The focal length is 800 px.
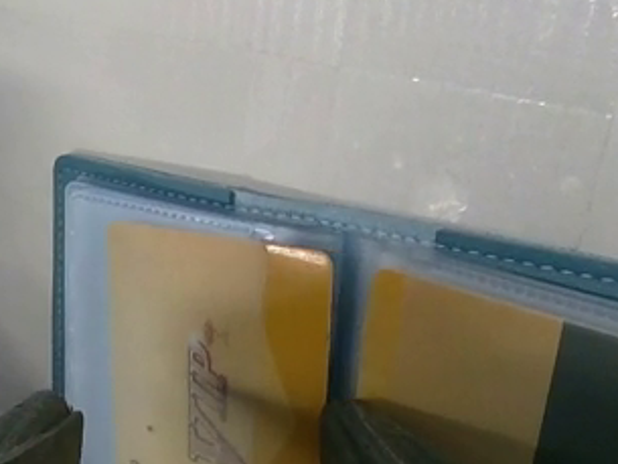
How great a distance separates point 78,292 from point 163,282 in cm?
3.1

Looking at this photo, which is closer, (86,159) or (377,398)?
(377,398)

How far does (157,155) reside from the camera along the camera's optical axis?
0.590ft

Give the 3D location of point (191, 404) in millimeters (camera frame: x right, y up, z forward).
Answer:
(-26, -38, 173)

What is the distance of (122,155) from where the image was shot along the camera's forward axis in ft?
0.609

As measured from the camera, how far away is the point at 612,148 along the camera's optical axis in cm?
12.9

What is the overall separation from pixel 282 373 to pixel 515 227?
0.053 meters

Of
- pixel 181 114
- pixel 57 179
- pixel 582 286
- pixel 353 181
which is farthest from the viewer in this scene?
pixel 57 179

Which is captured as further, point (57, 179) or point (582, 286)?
point (57, 179)

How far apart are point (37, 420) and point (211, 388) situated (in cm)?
5.6

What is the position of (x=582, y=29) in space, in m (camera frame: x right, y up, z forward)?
(0.041, 0.030, 0.130)

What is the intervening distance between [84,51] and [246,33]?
48 millimetres

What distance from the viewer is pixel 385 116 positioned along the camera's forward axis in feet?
0.487

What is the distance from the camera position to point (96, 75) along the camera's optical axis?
0.614 feet

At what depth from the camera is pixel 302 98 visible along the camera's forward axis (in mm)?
158

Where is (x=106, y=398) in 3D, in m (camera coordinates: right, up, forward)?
(-0.050, -0.041, 0.189)

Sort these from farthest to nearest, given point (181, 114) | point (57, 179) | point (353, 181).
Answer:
point (57, 179) > point (181, 114) > point (353, 181)

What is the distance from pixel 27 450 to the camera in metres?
0.102

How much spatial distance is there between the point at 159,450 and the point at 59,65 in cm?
9.6

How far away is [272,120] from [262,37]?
1.6 centimetres

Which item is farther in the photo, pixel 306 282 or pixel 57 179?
pixel 57 179

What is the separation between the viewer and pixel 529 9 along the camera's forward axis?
5.25 inches

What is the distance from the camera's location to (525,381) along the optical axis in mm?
133
